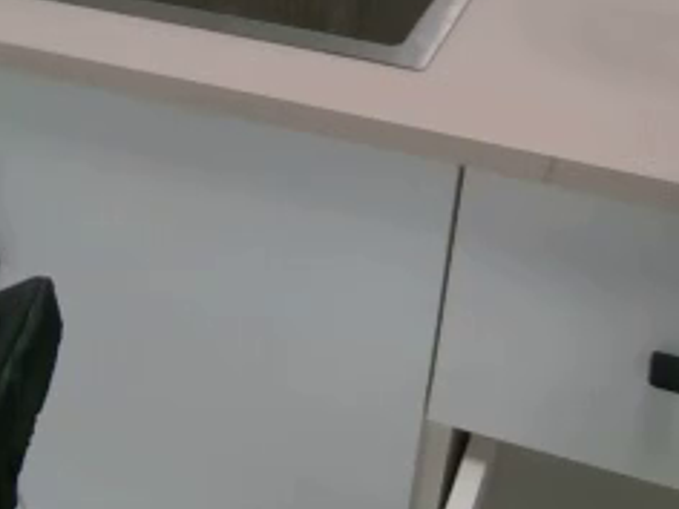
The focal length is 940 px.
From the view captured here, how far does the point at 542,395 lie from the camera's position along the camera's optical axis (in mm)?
624

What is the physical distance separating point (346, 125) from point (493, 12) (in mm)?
197

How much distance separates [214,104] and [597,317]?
263 millimetres

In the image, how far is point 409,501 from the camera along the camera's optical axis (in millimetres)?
720

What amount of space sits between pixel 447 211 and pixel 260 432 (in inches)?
10.32

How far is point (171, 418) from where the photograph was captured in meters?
0.753

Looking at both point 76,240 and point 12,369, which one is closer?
point 12,369

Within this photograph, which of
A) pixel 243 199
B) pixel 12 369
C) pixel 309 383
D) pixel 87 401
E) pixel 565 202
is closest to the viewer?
pixel 12 369

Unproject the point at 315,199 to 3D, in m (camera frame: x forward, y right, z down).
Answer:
(0.596, -0.015, -0.032)

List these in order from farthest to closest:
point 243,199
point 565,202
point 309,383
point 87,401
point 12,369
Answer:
1. point 87,401
2. point 309,383
3. point 243,199
4. point 565,202
5. point 12,369

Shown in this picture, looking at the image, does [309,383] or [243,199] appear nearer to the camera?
[243,199]

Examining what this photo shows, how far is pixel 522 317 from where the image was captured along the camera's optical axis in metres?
0.596

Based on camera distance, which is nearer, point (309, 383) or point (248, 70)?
point (248, 70)

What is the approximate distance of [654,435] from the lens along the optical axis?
61.2cm

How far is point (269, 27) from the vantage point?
626 mm

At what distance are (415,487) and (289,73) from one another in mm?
328

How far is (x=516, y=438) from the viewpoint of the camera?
25.59 inches

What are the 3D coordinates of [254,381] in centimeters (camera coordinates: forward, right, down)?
(70.1, -6.4, 9.6)

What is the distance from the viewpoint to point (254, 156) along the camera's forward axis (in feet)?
1.945

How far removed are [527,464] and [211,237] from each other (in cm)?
39.3

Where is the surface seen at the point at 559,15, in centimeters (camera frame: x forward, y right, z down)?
(68.5, 15.5, -16.6)

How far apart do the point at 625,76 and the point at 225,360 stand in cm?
33.9

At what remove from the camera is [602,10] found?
702mm
